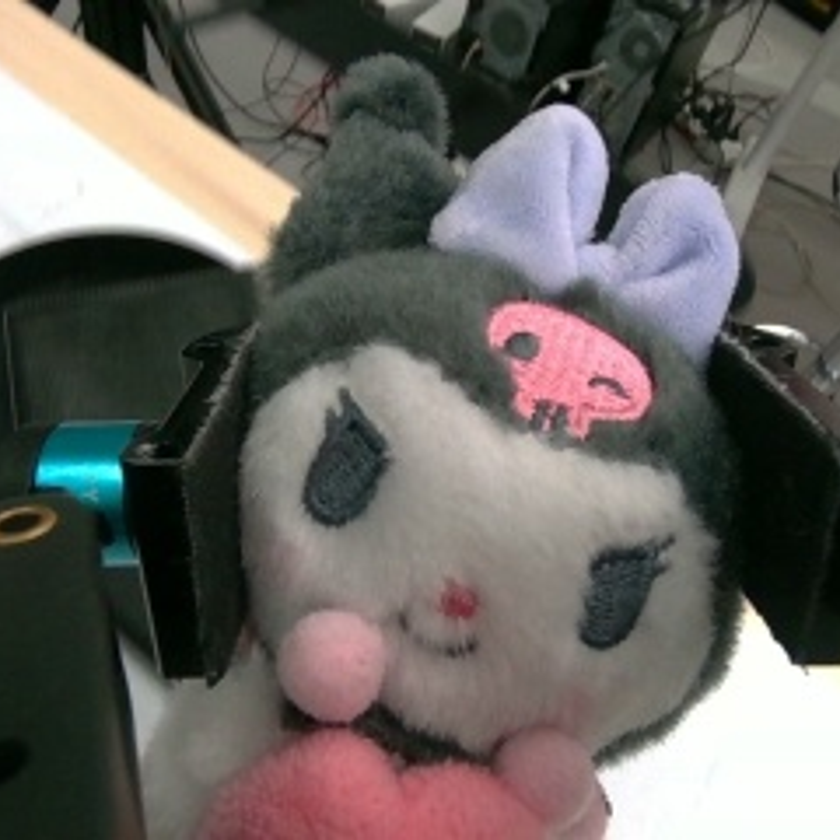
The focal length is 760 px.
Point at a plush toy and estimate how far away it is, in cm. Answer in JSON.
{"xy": [488, 460], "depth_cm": 8.1}
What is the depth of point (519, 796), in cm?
8.3
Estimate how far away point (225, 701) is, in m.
0.09
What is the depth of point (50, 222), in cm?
39.8
